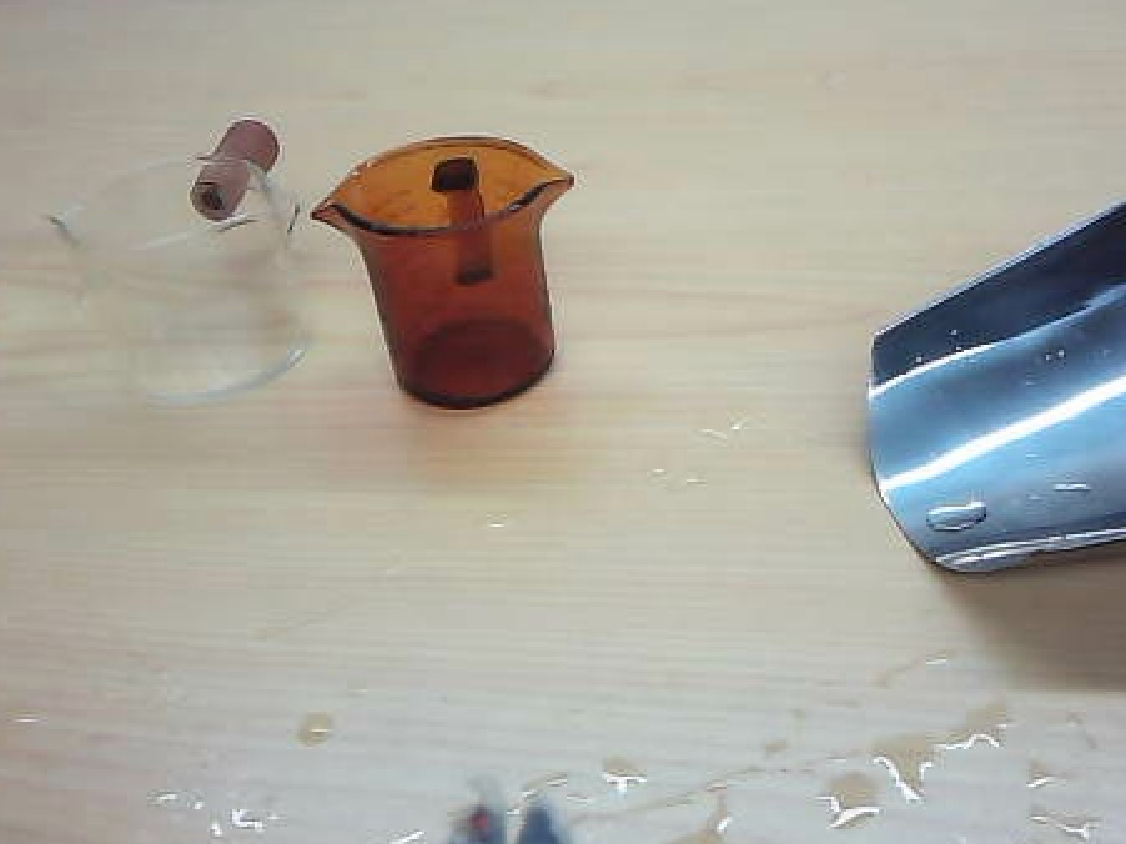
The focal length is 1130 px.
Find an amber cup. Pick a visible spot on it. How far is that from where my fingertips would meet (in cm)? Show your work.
Where the fingertips would meet: pixel (514, 828), depth ~ 9.6 cm
Amber cup: pixel (475, 265), depth ~ 30.5 cm
Forward = object depth - fingertip depth = 30.5 - 9.6 = 20.9 cm
Right of the fingertips ~ -3.0 cm
Down from the fingertips ~ -6.9 cm
Distance = sqrt(forward**2 + right**2 + down**2) = sqrt(20.9**2 + (-3.0)**2 + (-6.9)**2) = 22.2 cm
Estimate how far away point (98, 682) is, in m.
0.262
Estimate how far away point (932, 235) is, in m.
0.388
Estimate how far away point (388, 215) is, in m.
0.324
